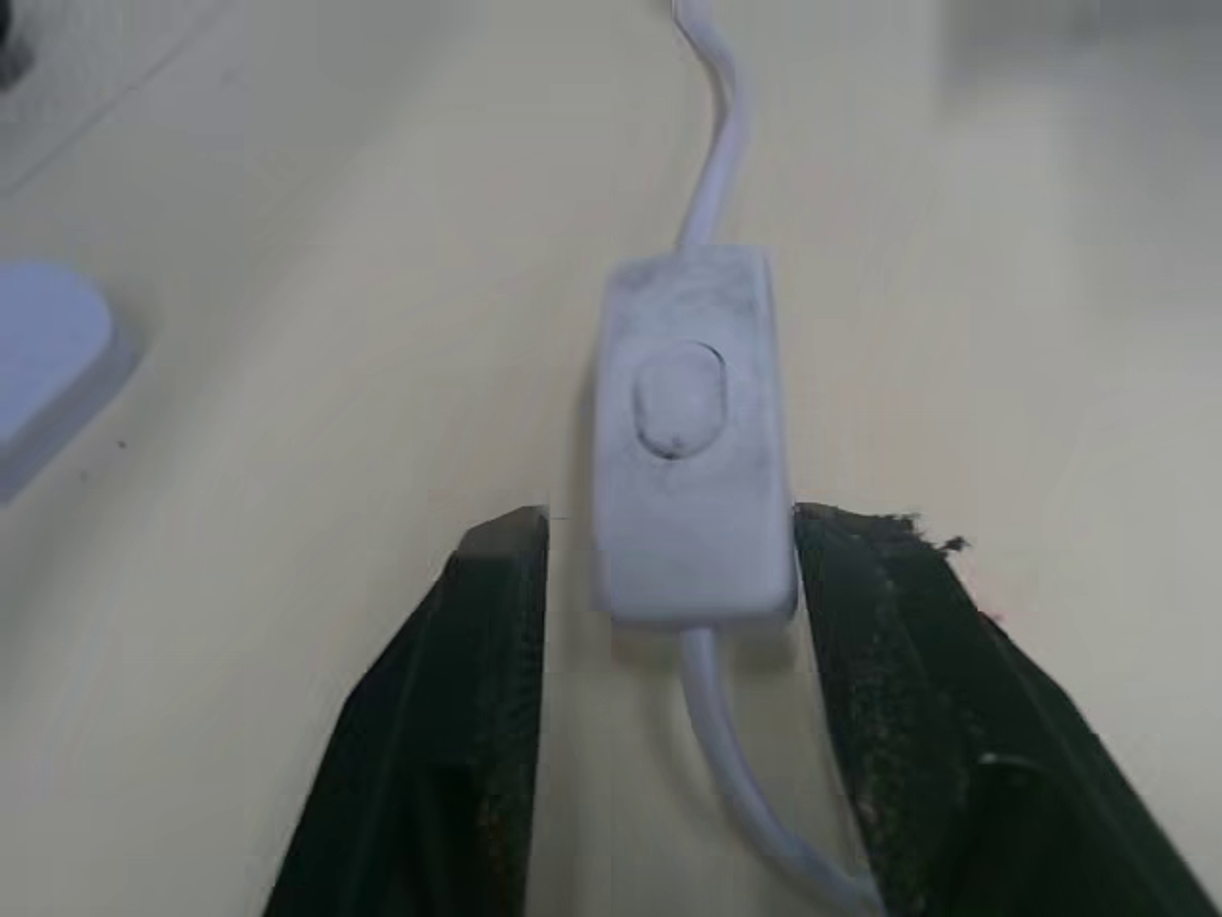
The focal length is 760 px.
Give the depth of the switch @ <690, 440> relative to the camera. Tell me briefly.
In camera coordinates, the switch @ <690, 440> has a depth of 97 mm.

Would you mind estimating how wide the switch @ <690, 440> is? Tell me briefly.
For the switch @ <690, 440>, the width is 12 mm.

